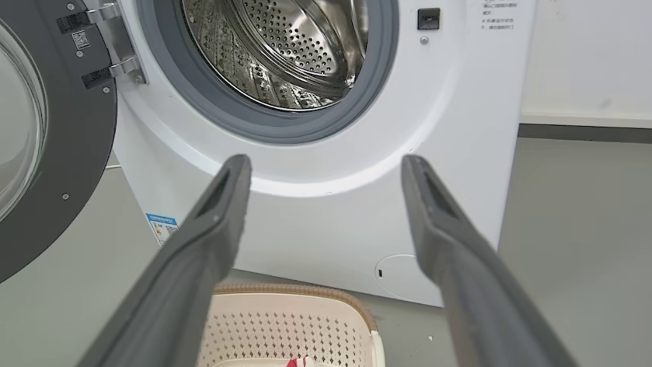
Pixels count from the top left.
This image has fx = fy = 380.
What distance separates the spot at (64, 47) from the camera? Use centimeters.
roughly 44.8 cm
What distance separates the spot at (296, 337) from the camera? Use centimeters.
roughly 59.9 cm
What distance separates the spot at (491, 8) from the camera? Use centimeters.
roughly 35.0 cm
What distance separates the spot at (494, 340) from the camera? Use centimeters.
roughly 6.7 cm
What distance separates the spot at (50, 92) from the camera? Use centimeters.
roughly 44.7 cm
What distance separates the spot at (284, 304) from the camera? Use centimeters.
roughly 56.6 cm
